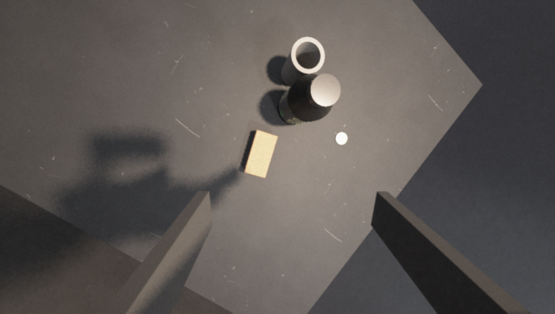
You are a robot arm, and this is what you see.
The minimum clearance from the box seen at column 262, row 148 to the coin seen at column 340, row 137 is 102 mm.
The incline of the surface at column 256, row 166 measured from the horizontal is 0°.
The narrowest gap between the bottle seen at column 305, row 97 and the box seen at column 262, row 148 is 27 mm.
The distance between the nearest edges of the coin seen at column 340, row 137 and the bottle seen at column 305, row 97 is 59 mm.
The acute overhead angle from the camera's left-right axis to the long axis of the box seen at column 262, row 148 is 73°.
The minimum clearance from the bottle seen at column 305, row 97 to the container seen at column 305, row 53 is 5 mm.
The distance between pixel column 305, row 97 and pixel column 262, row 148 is 108 mm.
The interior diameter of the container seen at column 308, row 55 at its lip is 32 mm.
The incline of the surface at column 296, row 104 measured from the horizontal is 62°.
